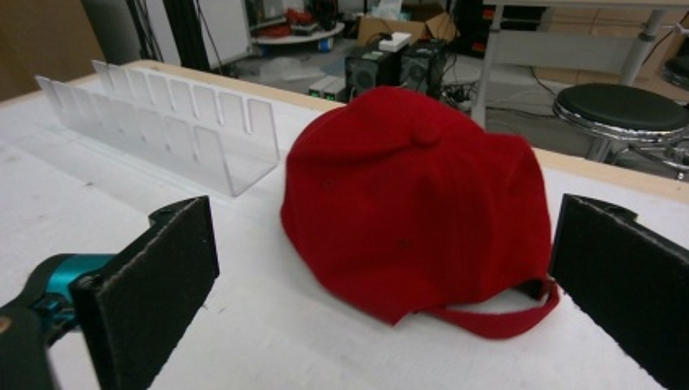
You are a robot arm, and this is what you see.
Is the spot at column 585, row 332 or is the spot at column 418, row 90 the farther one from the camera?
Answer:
The spot at column 418, row 90
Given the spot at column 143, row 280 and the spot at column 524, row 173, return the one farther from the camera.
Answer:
The spot at column 524, row 173
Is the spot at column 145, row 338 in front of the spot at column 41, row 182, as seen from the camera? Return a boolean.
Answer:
True
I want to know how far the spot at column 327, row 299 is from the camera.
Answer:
23.2 cm
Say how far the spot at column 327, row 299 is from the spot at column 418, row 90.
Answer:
164.1 cm
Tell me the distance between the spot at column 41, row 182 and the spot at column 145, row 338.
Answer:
39.4 cm
